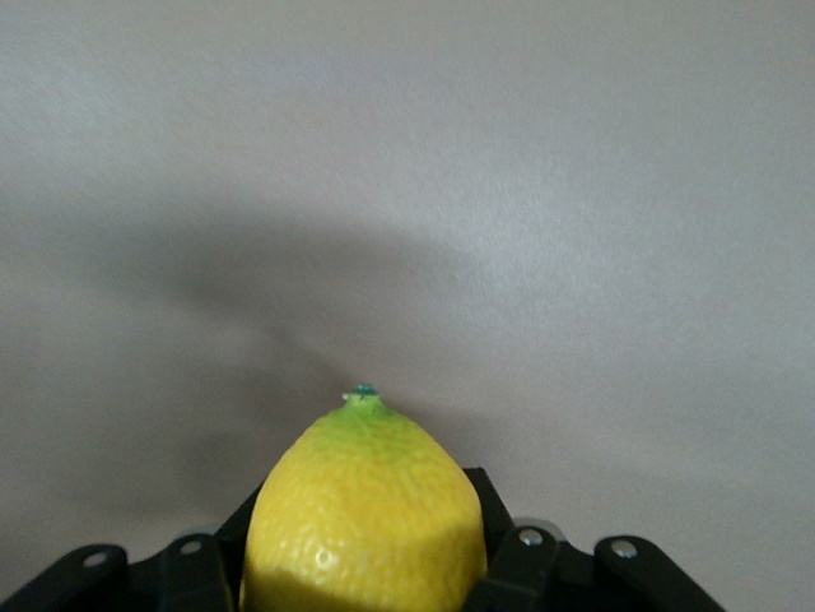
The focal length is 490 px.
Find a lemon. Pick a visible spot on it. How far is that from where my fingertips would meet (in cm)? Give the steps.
Where the fingertips would meet: pixel (378, 487), depth ~ 16.4 cm
Lemon: pixel (366, 522), depth ~ 9.5 cm
Forward = object depth - fingertip depth = 9.5 - 16.4 = -6.9 cm
Right of the fingertips ~ 0.2 cm
Down from the fingertips ~ -1.8 cm
Total distance = sqrt(forward**2 + right**2 + down**2) = sqrt((-6.9)**2 + 0.2**2 + (-1.8)**2) = 7.1 cm
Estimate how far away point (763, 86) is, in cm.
18.8
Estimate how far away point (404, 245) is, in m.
0.192
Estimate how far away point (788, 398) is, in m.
0.203
